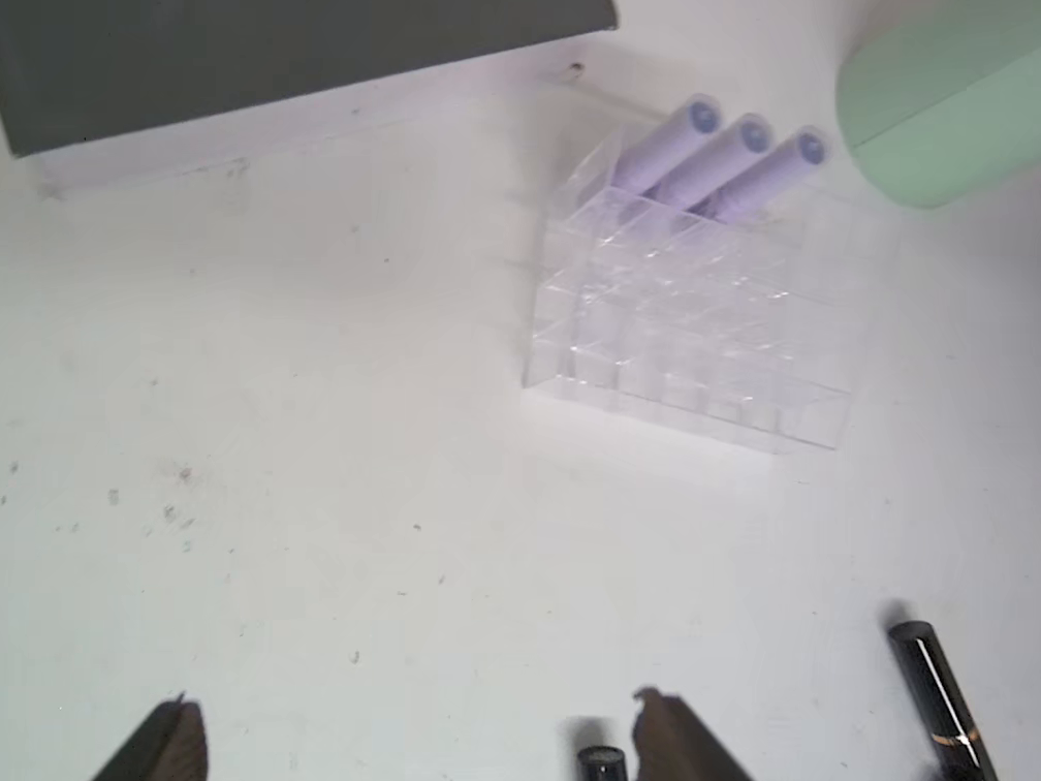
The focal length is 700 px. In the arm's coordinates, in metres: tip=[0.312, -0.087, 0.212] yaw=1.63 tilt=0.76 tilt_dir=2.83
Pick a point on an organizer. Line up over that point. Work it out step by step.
Organizer: pixel (702, 327)
Going straight down, the gripper lands at: (266, 588)
Offset right in the image ≈ 0.215 m
Offset up in the image ≈ 0.113 m
Image right, in the arm's axes = (cos(yaw), sin(yaw)) = (cos(1.63), sin(1.63)) = (-0.059, 0.998)
Image up, in the arm's axes = (-sin(yaw), cos(yaw)) = (-0.998, -0.059)
Move = offset right × image right + offset up × image up = 0.215 × (-0.059, 0.998) + 0.113 × (-0.998, -0.059) = (-0.125, 0.208) m
Target = tip + move = (0.312, -0.087) + (-0.125, 0.208) = (0.187, 0.121) m
Length of the move = √((-0.125)² + 0.208²) = 0.243 m
Lined up already (within 0.02 m)? 0.243 ≥ 0.02, so no
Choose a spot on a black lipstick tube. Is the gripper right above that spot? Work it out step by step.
Black lipstick tube: pixel (916, 646)
Going straight down, the gripper lands at: (266, 588)
Offset right in the image ≈ 0.314 m
Offset up in the image ≈ -0.035 m
Image right, in the arm's axes = (cos(yaw), sin(yaw)) = (cos(1.63), sin(1.63)) = (-0.059, 0.998)
Image up, in the arm's axes = (-sin(yaw), cos(yaw)) = (-0.998, -0.059)
Move = offset right × image right + offset up × image up = 0.314 × (-0.059, 0.998) + (-0.035) × (-0.998, -0.059) = (0.016, 0.315) m
Target = tip + move = (0.312, -0.087) + (0.016, 0.315) = (0.328, 0.228) m
Length of the move = √(0.016² + 0.315²) = 0.315 m
Lined up (within 0.02 m)? 0.315 ≥ 0.02, so no
